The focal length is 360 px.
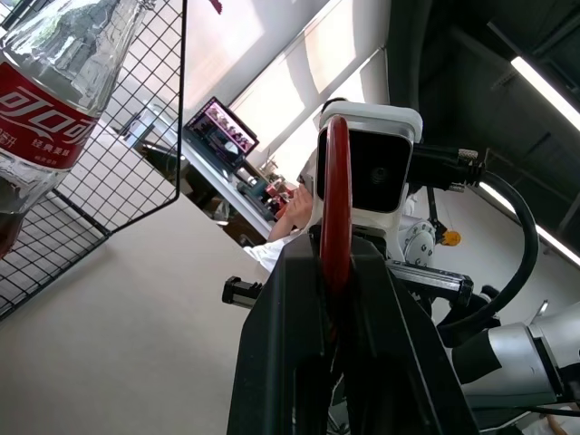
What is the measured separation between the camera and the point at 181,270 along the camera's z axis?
0.369m

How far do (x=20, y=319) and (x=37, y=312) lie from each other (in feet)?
0.037

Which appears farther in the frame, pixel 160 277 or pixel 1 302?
pixel 160 277

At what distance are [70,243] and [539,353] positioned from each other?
1.265 feet

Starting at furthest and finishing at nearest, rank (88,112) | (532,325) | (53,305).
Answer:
1. (532,325)
2. (53,305)
3. (88,112)

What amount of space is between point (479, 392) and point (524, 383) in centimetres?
3.5

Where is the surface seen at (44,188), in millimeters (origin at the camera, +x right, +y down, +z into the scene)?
(-114, -14, 164)

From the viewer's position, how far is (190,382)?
24.9cm

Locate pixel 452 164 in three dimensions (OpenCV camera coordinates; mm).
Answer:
(74, -25, 164)

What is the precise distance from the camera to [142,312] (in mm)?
272

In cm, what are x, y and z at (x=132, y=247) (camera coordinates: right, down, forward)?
(-14.7, 2.7, 33.0)

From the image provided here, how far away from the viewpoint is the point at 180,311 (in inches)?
12.22

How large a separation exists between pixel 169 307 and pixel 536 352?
1.019 ft

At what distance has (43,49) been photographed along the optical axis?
0.466 ft

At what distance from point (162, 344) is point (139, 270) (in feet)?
0.263

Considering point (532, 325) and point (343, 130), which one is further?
point (532, 325)

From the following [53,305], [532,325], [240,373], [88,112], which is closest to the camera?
[240,373]

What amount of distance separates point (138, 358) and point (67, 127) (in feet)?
0.498

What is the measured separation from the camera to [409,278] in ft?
0.558

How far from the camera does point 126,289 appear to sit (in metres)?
0.278

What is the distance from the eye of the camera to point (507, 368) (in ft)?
0.978

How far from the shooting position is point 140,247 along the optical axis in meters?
0.340

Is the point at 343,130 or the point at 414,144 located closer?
the point at 343,130
